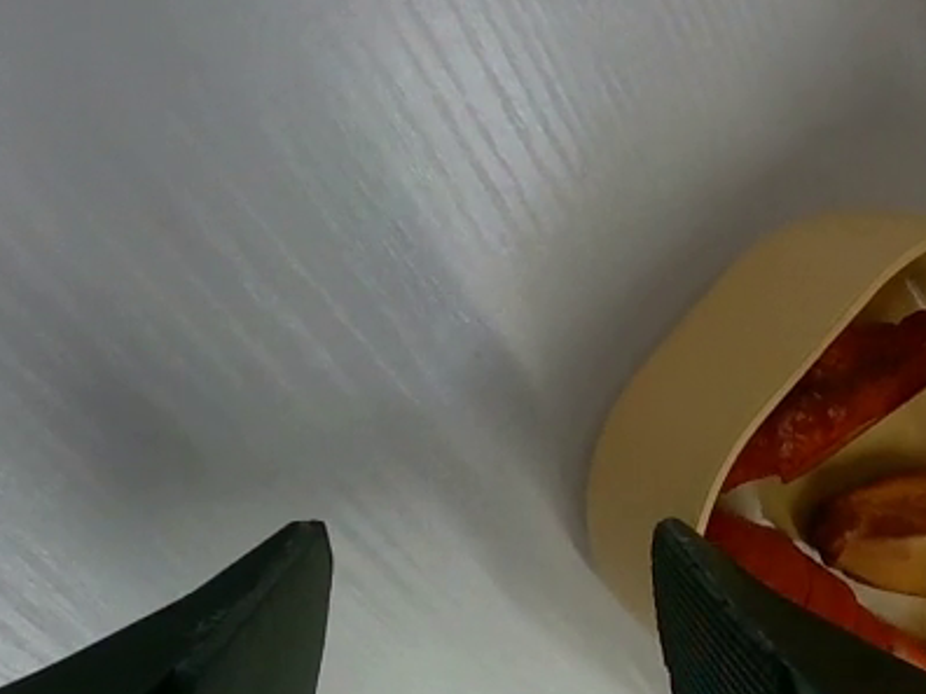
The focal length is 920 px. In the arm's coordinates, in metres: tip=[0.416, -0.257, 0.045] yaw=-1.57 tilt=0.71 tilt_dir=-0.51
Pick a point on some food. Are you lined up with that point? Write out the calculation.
Food: at (920, 531)
Where the gripper would land if it went straight down: (433, 497)
Gap right in the picture ≈ 0.107 m
Gap up in the picture ≈ -0.018 m
Picture right, in the arm's axes = (cos(yaw), sin(yaw)) = (cos(-1.57), sin(-1.57)) = (0.001, -1.000)
Picture up, in the arm's axes = (-sin(yaw), cos(yaw)) = (1.000, 0.001)
Move = gap right × picture right + gap up × picture up = 0.107 × (0.001, -1.000) + (-0.018) × (1.000, 0.001) = (-0.018, -0.107) m
New position = tip + move = (0.416, -0.257) + (-0.018, -0.107) = (0.398, -0.364) m
Length of the move = √((-0.018)² + (-0.107)²) = 0.109 m
Lined up (within 0.02 m)? 0.109 ≥ 0.02, so no
